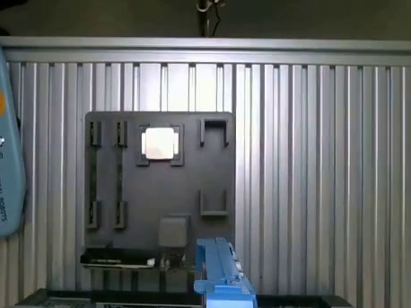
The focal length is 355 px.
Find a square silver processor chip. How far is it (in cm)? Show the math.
Location: (159, 144)
Edge pixels: (141, 143), (177, 143)
Span in pixels = 177 - 141 = 36 px
Real span ≈ 4.8 cm
Distance from the camera = focal length × real span / span in pixels = 355 × 4.8 / 36 = 47.3 cm
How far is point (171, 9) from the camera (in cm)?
133.3
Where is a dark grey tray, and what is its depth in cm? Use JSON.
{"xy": [120, 189], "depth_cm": 48.3}
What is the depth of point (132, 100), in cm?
49.3
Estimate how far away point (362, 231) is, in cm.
49.2
